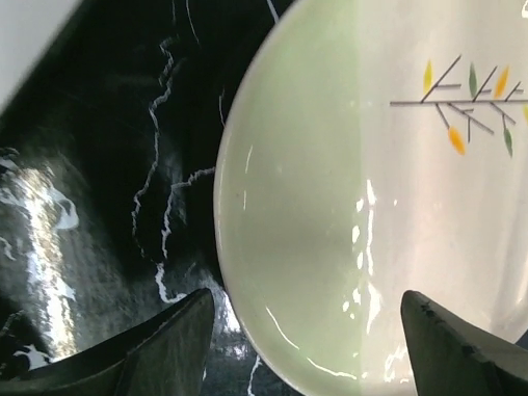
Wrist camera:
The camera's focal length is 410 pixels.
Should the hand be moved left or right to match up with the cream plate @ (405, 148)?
Right
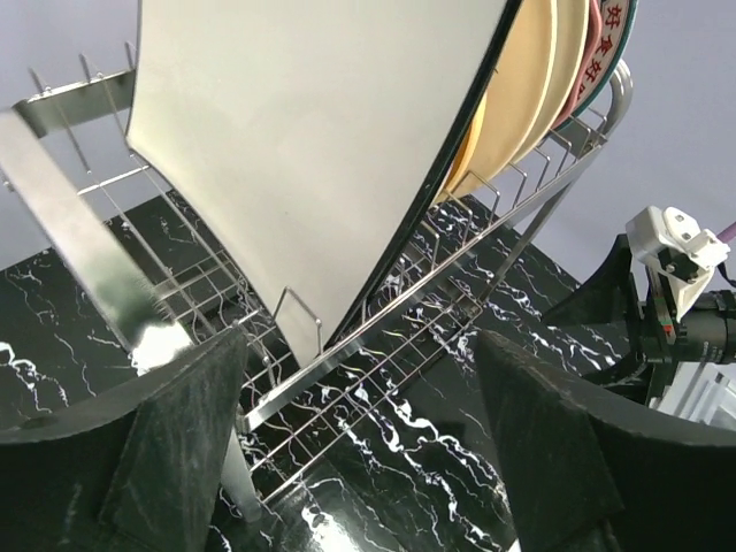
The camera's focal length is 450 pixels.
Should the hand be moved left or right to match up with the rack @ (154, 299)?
Left
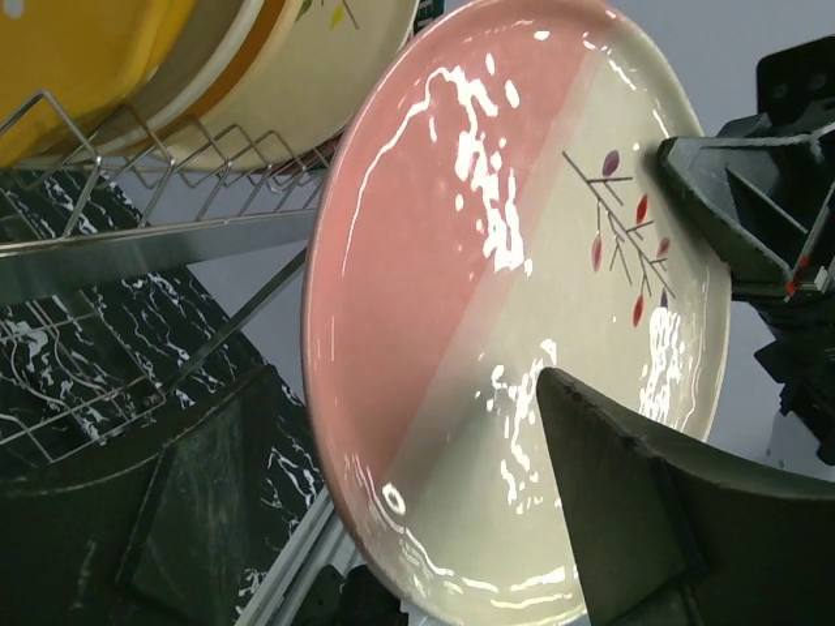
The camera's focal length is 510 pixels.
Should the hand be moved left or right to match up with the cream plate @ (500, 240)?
Right
